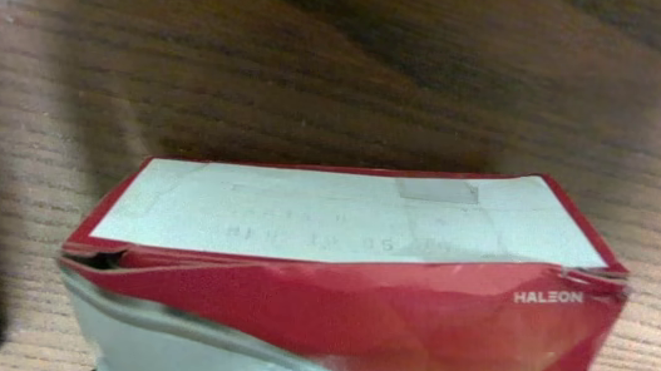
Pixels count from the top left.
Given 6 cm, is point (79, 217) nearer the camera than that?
no
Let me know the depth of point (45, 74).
The camera is 6.8 cm from point (45, 74).
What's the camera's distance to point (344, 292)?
Its depth is about 5.2 cm.
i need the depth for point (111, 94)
It's 7.0 cm away.
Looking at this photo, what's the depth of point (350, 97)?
The depth is 7.2 cm.
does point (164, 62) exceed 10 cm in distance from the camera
no
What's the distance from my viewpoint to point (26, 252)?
Close to 8.3 cm.
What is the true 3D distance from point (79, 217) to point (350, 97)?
Just about 5.8 cm.
